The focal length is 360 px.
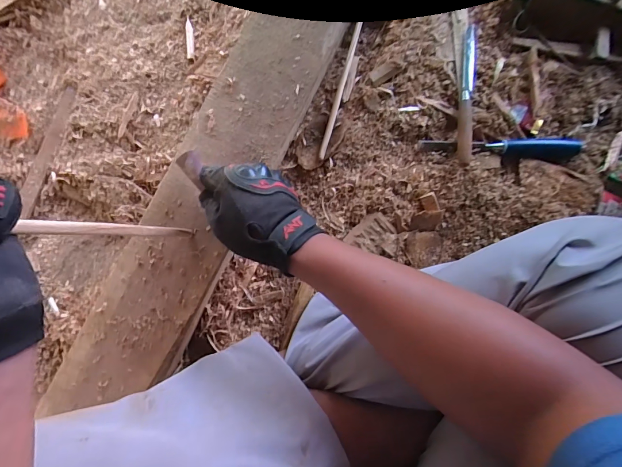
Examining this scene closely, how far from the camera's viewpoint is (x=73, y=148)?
0.546 m

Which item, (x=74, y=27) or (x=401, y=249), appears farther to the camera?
(x=74, y=27)

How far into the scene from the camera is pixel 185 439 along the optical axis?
31.4 cm

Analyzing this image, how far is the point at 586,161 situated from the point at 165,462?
0.661 m

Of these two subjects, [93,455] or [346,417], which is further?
[346,417]

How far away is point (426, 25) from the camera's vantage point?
21.14 inches

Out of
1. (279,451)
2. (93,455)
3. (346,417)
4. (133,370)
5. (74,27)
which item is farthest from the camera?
(74,27)

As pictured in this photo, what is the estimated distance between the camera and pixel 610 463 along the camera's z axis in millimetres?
194

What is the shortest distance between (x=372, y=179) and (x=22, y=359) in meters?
0.429

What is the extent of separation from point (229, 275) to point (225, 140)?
18.5 cm

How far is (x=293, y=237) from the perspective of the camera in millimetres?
332

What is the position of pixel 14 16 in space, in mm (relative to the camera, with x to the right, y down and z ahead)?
(-465, -339, 560)

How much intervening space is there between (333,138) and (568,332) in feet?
1.178

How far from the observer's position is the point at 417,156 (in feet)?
1.763

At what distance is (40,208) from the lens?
1.782 ft

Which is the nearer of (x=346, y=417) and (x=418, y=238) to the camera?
(x=346, y=417)

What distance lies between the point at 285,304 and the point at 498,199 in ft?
1.140

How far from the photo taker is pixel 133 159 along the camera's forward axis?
0.551 m

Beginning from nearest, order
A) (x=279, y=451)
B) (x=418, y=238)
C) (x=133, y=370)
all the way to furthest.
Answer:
(x=279, y=451) → (x=133, y=370) → (x=418, y=238)

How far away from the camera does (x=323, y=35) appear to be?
0.504 metres

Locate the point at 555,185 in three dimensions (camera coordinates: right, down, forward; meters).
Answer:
(0.352, -0.069, 0.515)

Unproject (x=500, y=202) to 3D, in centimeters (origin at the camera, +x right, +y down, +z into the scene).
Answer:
(28.0, -4.6, 52.8)

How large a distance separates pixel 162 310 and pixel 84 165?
0.846ft
